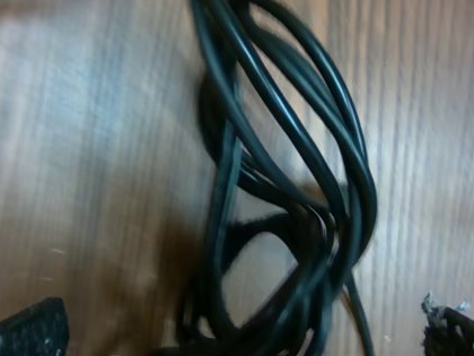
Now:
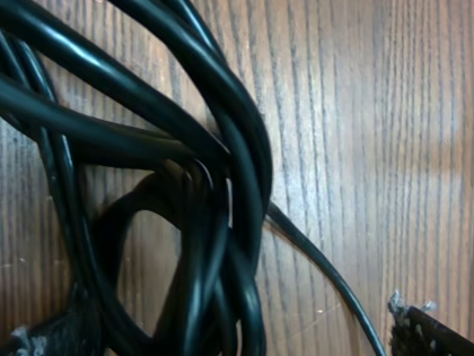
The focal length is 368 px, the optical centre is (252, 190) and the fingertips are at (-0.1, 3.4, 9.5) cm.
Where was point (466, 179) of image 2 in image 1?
out of view
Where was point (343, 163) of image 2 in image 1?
[424, 220]
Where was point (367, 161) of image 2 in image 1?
[444, 221]
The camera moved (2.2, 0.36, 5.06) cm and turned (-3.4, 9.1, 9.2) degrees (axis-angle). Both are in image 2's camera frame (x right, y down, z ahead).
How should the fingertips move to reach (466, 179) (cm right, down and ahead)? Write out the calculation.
Same point in image 1: out of view, so can't triangulate
Depth ≈ 21.6 cm
Right of the camera = (x − centre x) × depth ÷ focal length = (466 − 252) × 21.6 ÷ 368 = 12.6 cm
Down from the camera = (y − centre y) × depth ÷ focal length = (179 − 190) × 21.6 ÷ 368 = -0.6 cm
From the fingertips = (right, down, depth) − fingertips = (12.6, -0.6, 21.6) − (-0.1, 3.4, 9.5) = (12.7, -4.0, 12.1) cm
Between the fingers? no
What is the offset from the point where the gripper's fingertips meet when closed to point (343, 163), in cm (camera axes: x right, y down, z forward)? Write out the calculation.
Same point in image 1: (424, 220)
Lens distortion: small
With the camera's turn undone = (424, 220) rotated by (3.4, -9.1, -9.2) degrees = (358, 175)
Shift in x = 358 − 343 = 15 px
Pixels from centre = 358 − 252 = 106 px
Depth = (focal length × move right − pixels from centre × move ahead) ÷ shift = (368 × 2.2 − 106 × 5.06) ÷ 15 = (809.6 − 536.36) ÷ 15 = 273.24 ÷ 15 = 18.2 cm
Right of the camera = (x − centre x) × depth ÷ focal length = (343 − 252) × 18.2 ÷ 368 = 4.5 cm
Down from the camera = (y − centre y) × depth ÷ focal length = (163 − 190) × 18.2 ÷ 368 = -1.3 cm
From the fingertips = (right, down, depth) − fingertips = (4.5, -1.3, 18.2) − (-0.1, 3.4, 9.5) = (4.6, -4.7, 8.7) cm
Between the fingers? no
